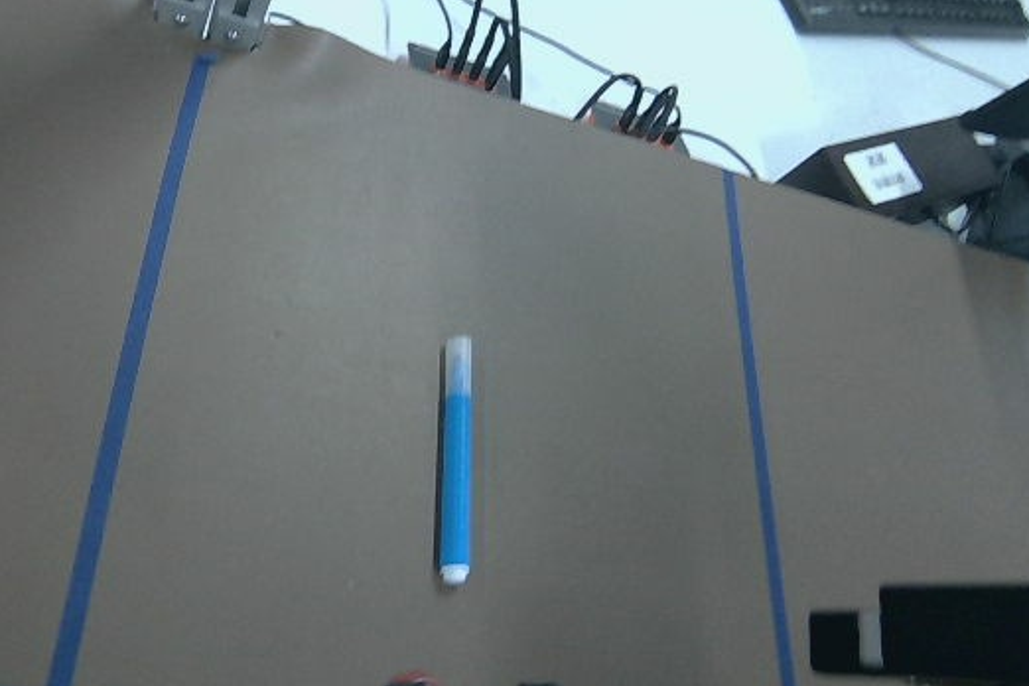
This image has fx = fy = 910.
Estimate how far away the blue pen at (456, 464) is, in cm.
50.6
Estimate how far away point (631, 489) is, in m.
0.545
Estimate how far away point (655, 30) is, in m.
0.925
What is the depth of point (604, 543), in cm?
52.2
